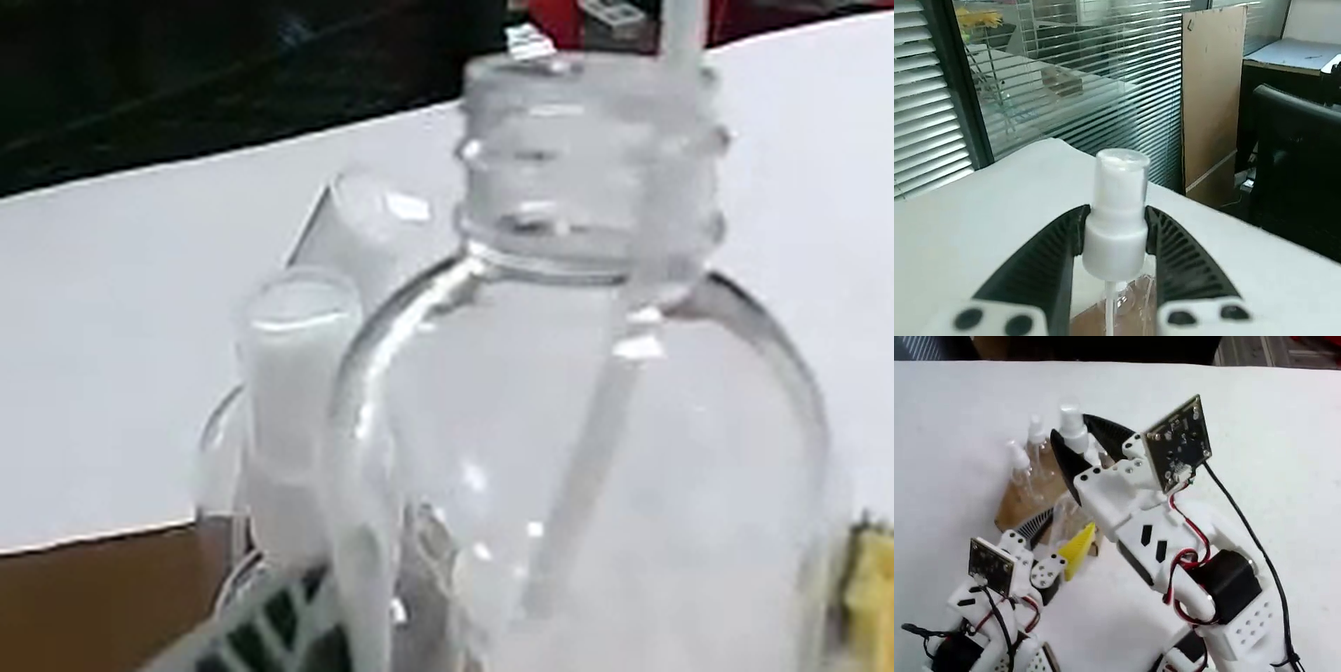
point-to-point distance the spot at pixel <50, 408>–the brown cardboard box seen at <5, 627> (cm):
12
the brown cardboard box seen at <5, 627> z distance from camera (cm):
34
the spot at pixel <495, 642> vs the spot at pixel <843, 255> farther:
spot at pixel <843, 255>
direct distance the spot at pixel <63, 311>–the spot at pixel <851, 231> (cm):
25
